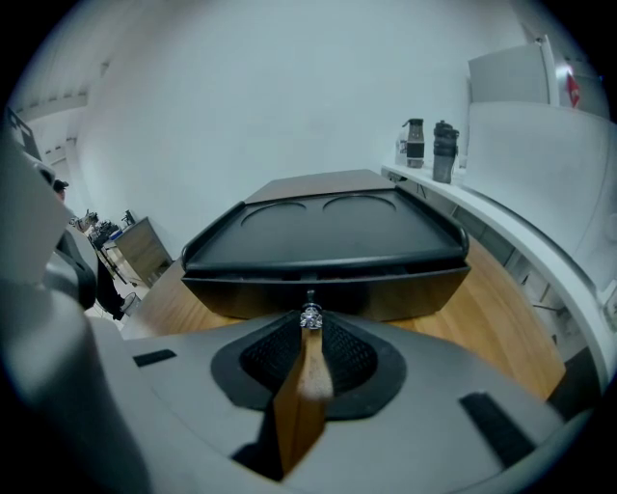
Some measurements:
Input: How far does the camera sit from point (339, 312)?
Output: Around 0.116 m.
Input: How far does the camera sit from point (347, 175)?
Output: Around 0.669 m.
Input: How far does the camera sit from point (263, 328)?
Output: Around 0.076 m.
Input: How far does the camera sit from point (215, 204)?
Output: Around 0.959 m.
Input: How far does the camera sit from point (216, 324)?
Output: Around 0.138 m.
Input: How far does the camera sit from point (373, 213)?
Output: Around 0.136 m.
